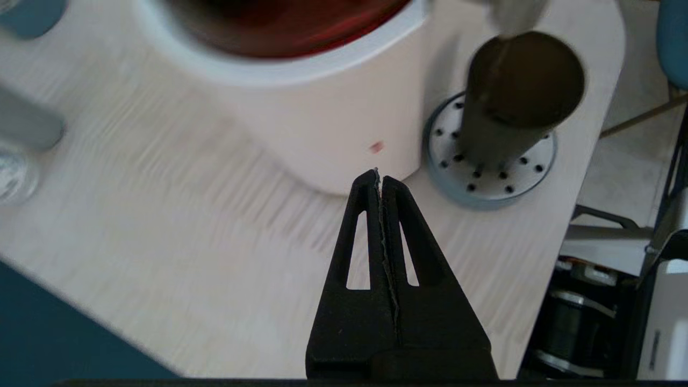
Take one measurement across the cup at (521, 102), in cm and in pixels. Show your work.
Actual span ≈ 10.0 cm
Endpoints: (511, 160), (535, 31)
Span in the image = √((535 - 511)² + (160 - 31)²) = 131 px
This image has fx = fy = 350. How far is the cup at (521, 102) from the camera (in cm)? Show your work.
Depth = focal length × actual span / span in the image = 350 × 10.0 / 131 = 26.7 cm
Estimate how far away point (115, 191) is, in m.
0.473
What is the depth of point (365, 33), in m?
0.179
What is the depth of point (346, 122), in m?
0.236
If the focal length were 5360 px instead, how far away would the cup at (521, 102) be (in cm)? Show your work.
Depth = focal length × actual span / span in the image = 5360 × 10.0 / 131 = 409.2 cm
